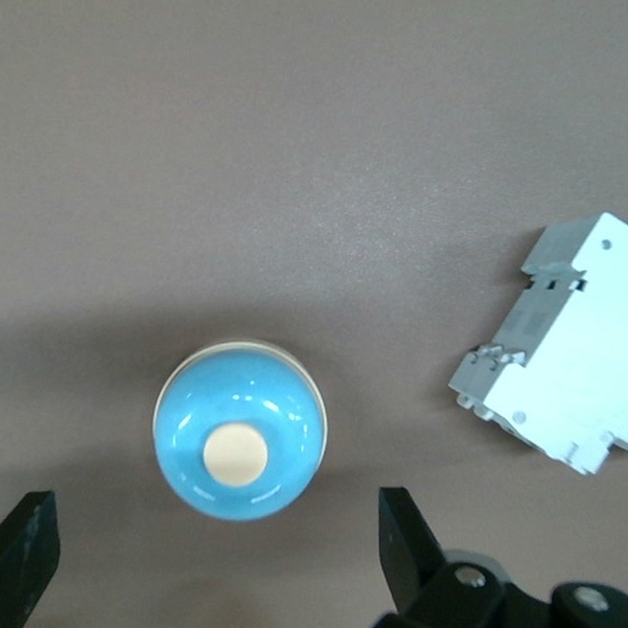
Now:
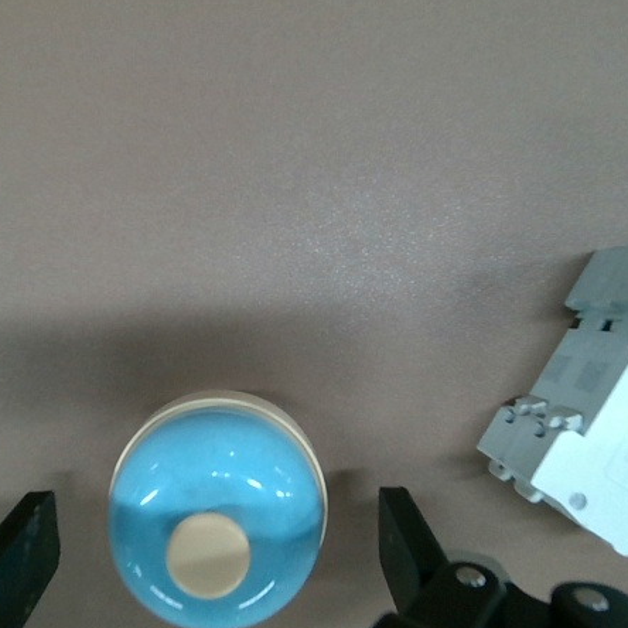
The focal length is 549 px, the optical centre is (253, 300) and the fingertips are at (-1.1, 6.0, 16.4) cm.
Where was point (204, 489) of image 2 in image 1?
[232, 406]
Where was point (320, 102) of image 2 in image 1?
[323, 103]
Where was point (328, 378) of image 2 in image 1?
[328, 328]
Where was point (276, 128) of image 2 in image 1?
[287, 124]
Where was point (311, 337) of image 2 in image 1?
[315, 295]
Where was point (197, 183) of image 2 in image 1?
[223, 170]
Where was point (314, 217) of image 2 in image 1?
[318, 197]
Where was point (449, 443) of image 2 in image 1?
[425, 381]
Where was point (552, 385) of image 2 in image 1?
[507, 333]
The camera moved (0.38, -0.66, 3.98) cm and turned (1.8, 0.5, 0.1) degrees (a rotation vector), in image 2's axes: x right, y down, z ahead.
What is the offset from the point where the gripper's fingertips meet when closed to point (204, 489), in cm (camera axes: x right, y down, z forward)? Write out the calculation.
Same point in image 1: (232, 406)
Lens distortion: small
With the camera's turn undone = (232, 406) rotated by (-1.8, -0.5, -0.1) degrees = (227, 424)
Shift in y = 424 - 489 = -65 px
Pixels from centre = 424 - 300 = 124 px
Depth = (focal length * move down - pixels from centre * move ahead) / shift = (549 * (-0.66) - 124 * 3.98) / (-65) = (-362.34 - 493.52) / (-65) = -855.86 / (-65) = 13.2 cm
Right of the camera = (x - centre x) * depth / focal length = (204 - 253) * 13.2 / 549 = -1.2 cm
Down from the camera = (y - centre y) * depth / focal length = (489 - 300) * 13.2 / 549 = 4.5 cm
Offset = (right, down, depth) - fingertips = (-1.2, 4.5, 13.2) - (-1.1, 6.0, 16.4) = (-0.1, -1.5, -3.2) cm
Between the fingers? maybe
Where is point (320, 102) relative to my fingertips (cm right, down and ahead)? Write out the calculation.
Same point in image 1: (323, 103)
Lens distortion: small
With the camera's turn undone = (323, 103) rotated by (-1.8, -0.5, -0.1) degrees = (317, 122)
Shift in y = 122 - 102 = 20 px
Pixels from centre = 122 - 300 = -178 px
Depth = (focal length * move down - pixels from centre * move ahead) / shift = (549 * (-0.66) - (-178) * 3.98) / 20 = (-362.34 - (-708.44)) / 20 = 346.1 / 20 = 17.3 cm
Right of the camera = (x - centre x) * depth / focal length = (320 - 253) * 17.3 / 549 = 2.1 cm
Down from the camera = (y - centre y) * depth / focal length = (102 - 300) * 17.3 / 549 = -6.2 cm
Offset = (right, down, depth) - fingertips = (2.1, -6.2, 17.3) - (-1.1, 6.0, 16.4) = (3.2, -12.2, 0.9) cm
Between the fingers? no
